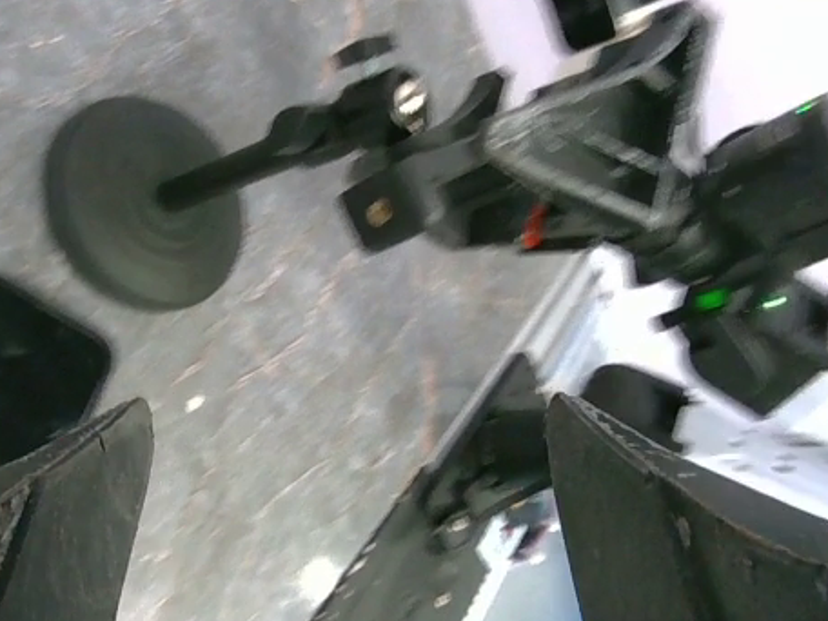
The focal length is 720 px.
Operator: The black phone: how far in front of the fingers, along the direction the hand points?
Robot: 9.5 centimeters
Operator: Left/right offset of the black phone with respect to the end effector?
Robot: 14.6 centimeters to the left
